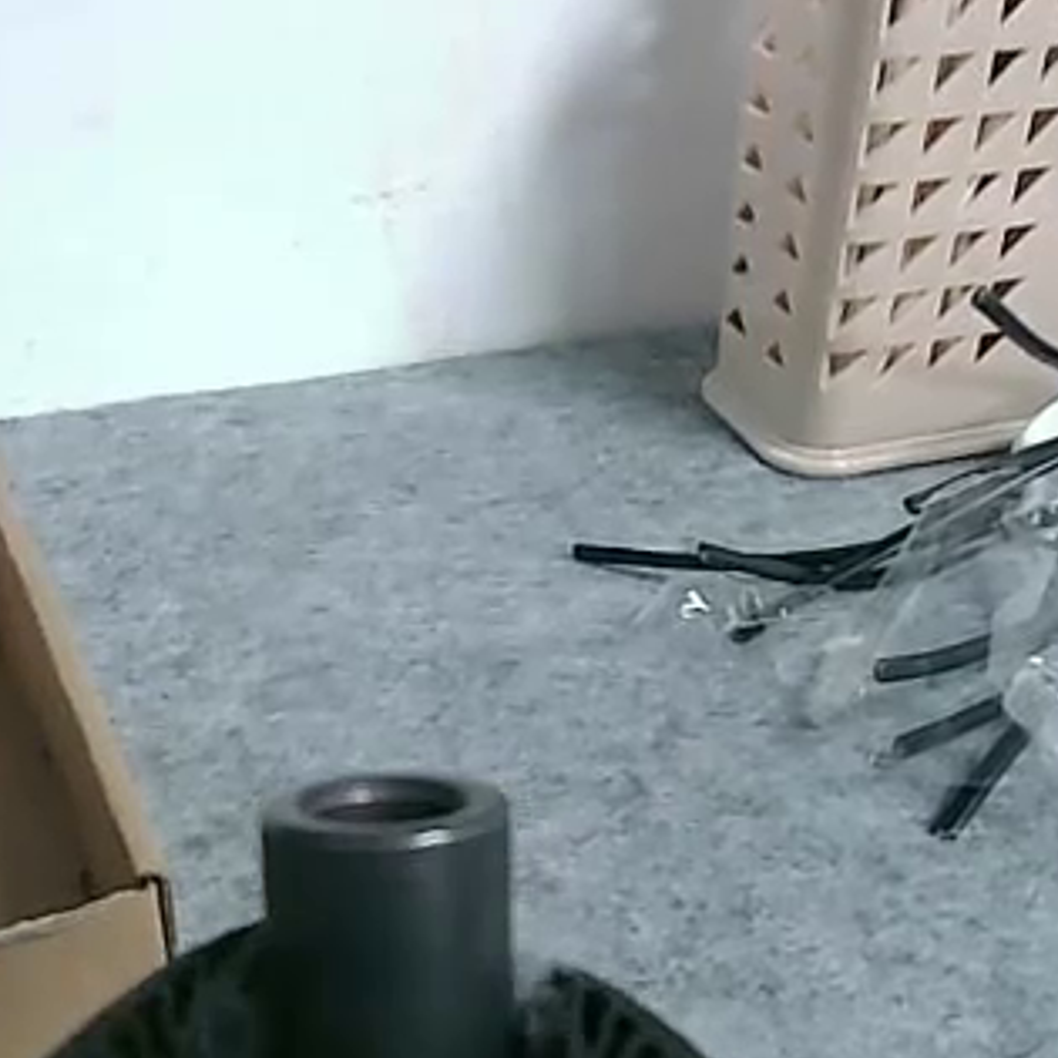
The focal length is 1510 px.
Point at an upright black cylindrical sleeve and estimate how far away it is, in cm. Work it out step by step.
Pixel: (387, 925)
Edge pixels: (263, 1036), (515, 1028)
Apparent size = sqrt((515 - 263)^2 + (1036 - 1028)^2) = 252 px
Actual size ≈ 2.0 cm
Distance = focal length * actual size / apparent size = 1510 * 2.0 / 252 = 12.0 cm
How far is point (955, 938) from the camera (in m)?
0.305
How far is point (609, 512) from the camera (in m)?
0.441
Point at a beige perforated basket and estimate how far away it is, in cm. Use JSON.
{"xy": [1009, 149], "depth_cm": 41.2}
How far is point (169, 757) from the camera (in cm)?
33.7
